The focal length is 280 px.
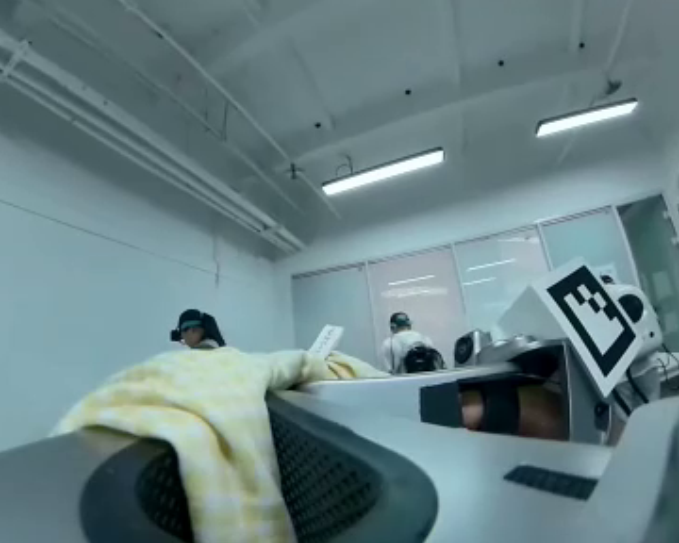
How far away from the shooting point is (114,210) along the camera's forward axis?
5.326ft

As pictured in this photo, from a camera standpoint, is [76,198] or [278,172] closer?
[76,198]

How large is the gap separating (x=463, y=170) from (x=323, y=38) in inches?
93.44

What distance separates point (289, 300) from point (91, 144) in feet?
9.719

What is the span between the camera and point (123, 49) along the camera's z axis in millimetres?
1432

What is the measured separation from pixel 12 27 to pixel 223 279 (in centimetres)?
292.0

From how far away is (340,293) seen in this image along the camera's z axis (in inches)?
146.04

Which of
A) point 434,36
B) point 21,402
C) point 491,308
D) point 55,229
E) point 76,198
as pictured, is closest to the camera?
point 21,402

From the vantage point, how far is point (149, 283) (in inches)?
74.01

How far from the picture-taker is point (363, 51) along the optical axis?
220.7cm

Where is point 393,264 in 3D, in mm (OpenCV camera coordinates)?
(655, -77, 3610)

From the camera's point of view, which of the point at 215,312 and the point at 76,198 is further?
the point at 215,312

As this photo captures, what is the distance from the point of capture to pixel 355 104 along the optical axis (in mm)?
2822

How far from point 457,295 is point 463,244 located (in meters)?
0.588

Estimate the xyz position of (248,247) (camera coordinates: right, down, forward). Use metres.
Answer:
(-1.116, -0.292, 3.404)

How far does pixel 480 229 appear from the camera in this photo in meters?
3.429

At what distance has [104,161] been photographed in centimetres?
156.9
